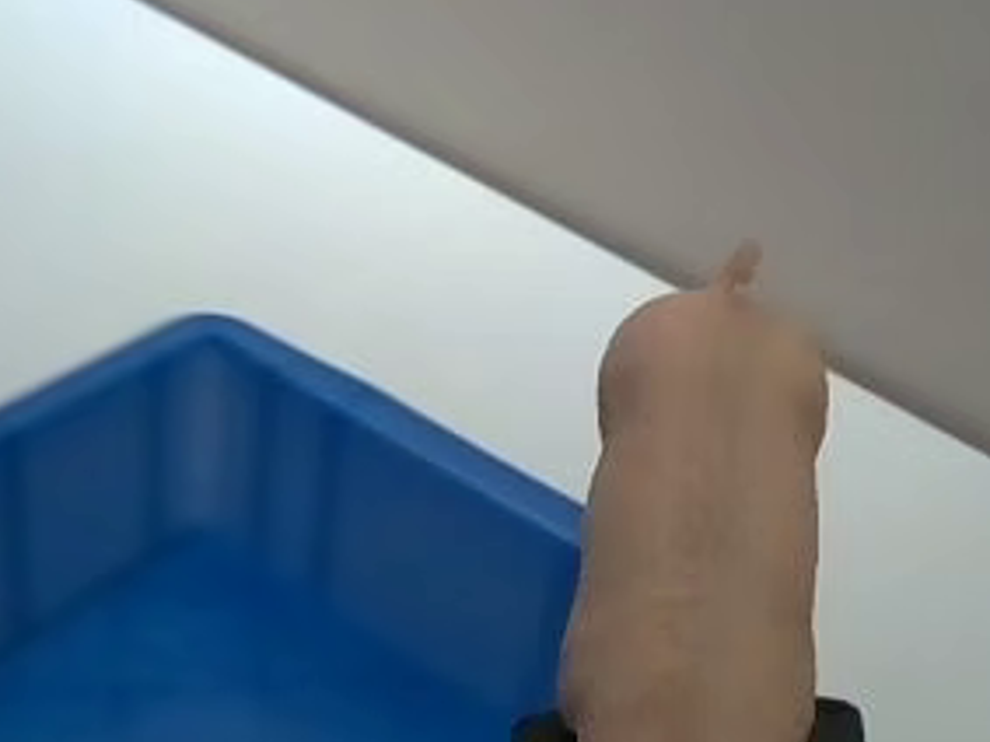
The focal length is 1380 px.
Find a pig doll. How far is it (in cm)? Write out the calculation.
Position in the image: (687, 684)
Endpoints: (566, 643), (814, 645)
Apparent size = sqrt((814 - 566)^2 + (645 - 643)^2) = 248 px
True size: about 3.0 cm
Distance = focal length * true size / apparent size = 1380 * 3.0 / 248 = 16.7 cm
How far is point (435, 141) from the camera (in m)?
0.633
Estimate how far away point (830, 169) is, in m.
0.537
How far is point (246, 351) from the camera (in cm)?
36.2
